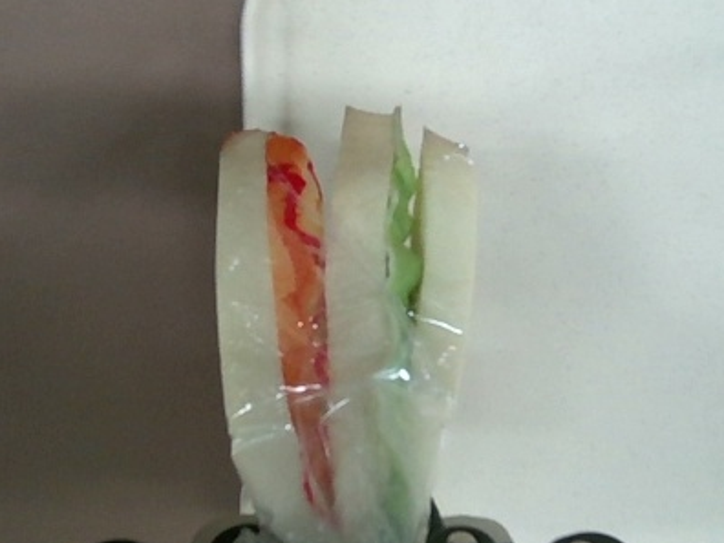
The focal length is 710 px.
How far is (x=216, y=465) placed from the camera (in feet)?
0.888

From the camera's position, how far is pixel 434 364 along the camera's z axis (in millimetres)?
138

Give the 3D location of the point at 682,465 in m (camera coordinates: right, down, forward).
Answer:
(0.116, 0.070, 0.250)

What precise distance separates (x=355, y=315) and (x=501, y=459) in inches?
5.51

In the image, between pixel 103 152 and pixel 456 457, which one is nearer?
pixel 103 152

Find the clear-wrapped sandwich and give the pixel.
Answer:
(344, 306)

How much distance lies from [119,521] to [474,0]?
23.2 cm

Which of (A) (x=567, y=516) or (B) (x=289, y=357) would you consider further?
(A) (x=567, y=516)

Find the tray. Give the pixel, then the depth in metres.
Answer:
(701,176), 0.216 metres

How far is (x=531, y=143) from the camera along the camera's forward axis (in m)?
0.217

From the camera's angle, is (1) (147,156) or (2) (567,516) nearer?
(1) (147,156)

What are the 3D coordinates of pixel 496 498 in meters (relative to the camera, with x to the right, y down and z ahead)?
(0.050, 0.084, 0.260)

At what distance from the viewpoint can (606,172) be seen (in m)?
0.218

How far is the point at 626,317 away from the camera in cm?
23.3

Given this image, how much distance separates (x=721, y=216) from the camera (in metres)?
0.219

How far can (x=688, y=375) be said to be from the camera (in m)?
0.238

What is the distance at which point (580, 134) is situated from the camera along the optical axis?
0.215 meters

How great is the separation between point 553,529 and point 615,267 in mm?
104

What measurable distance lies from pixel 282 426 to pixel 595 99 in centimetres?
14.3
